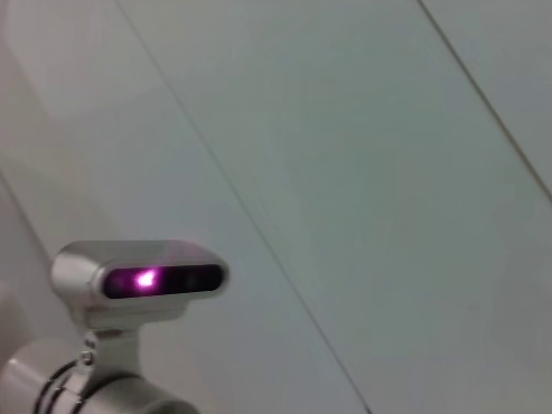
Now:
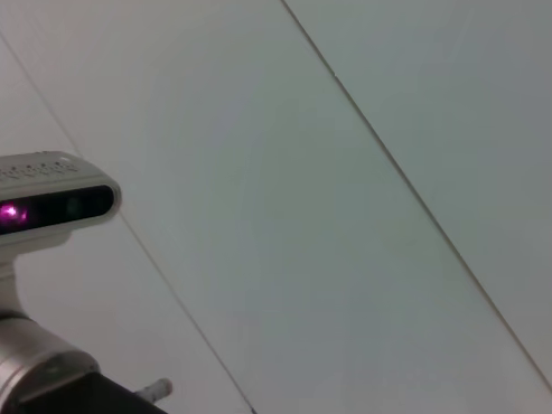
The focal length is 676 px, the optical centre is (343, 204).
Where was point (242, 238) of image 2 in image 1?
[363, 239]
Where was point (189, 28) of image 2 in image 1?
[318, 26]
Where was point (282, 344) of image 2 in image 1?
[401, 348]
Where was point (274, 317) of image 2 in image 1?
[394, 320]
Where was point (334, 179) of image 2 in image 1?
[463, 185]
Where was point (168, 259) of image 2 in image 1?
[289, 254]
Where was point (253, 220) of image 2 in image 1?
[376, 222]
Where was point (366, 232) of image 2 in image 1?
[497, 241]
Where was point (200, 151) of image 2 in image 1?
[325, 150]
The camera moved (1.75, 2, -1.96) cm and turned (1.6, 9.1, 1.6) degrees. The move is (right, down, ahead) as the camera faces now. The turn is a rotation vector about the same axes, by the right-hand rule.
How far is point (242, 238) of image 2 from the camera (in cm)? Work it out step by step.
Same point in image 1: (363, 239)
Lens distortion: small
Corrected for the turn = (363, 239) rotated by (-1.6, -9.1, -1.6) degrees = (256, 259)
Parallax in y = 259 − 238 = 21 px
Pixels from centre = 259 − 204 = 55 px
Depth = (focal length × move down − pixels from centre × move ahead) ÷ parallax = (676 × 2 − 55 × (-1.96)) ÷ 21 = (1352 − (-107.8)) ÷ 21 = 1459.8 ÷ 21 = 69.5 cm
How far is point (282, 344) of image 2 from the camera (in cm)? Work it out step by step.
Same point in image 1: (401, 348)
Lens distortion: small
Corrected for the turn = (401, 348) rotated by (-1.6, -9.1, -1.6) degrees = (298, 367)
Parallax in y = 367 − 344 = 23 px
Pixels from centre = 367 − 204 = 163 px
Depth = (focal length × move down − pixels from centre × move ahead) ÷ parallax = (676 × 2 − 163 × (-1.96)) ÷ 23 = (1352 − (-319.48)) ÷ 23 = 1671.48 ÷ 23 = 72.7 cm
